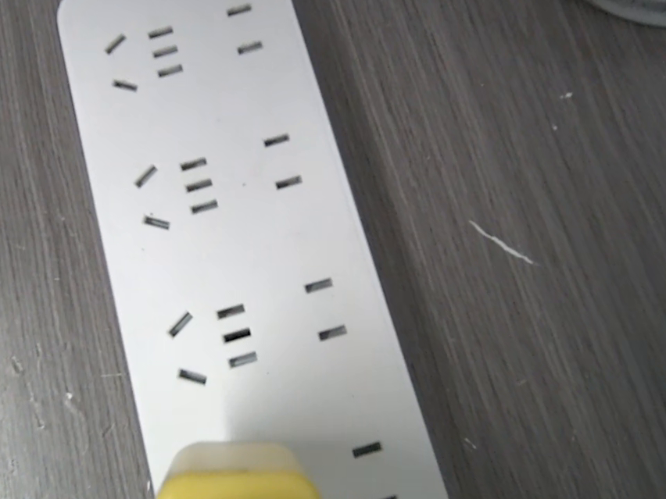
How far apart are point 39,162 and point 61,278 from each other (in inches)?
1.58

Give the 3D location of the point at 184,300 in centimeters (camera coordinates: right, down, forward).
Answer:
(-4.1, 1.3, 13.7)

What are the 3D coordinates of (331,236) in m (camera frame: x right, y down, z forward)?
(-0.002, -0.003, 0.149)

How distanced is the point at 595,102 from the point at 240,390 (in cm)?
15.3

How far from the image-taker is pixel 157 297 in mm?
136

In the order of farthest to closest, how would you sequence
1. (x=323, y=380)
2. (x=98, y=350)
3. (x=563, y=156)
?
(x=563, y=156), (x=98, y=350), (x=323, y=380)

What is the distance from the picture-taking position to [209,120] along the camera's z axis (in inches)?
5.90

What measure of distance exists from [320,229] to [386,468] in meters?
0.061

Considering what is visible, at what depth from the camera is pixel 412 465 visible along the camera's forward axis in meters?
0.138

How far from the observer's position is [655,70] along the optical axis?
8.07 inches

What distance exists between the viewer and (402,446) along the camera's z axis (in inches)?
5.47

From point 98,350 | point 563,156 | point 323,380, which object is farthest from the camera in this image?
point 563,156

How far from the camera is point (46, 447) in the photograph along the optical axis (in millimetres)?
150

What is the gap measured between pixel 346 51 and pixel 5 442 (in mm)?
168

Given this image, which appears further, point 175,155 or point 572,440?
point 572,440

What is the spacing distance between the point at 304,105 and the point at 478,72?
0.240 feet

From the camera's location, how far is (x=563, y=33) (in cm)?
20.4

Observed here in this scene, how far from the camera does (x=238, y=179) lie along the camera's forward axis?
0.483ft

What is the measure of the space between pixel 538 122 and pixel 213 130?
11.4 centimetres

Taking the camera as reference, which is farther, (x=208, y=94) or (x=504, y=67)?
(x=504, y=67)

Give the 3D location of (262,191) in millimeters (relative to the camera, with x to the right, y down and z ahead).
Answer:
(-21, -15, 148)

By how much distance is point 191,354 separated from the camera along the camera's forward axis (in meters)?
0.134

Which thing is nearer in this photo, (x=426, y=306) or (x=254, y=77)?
(x=254, y=77)
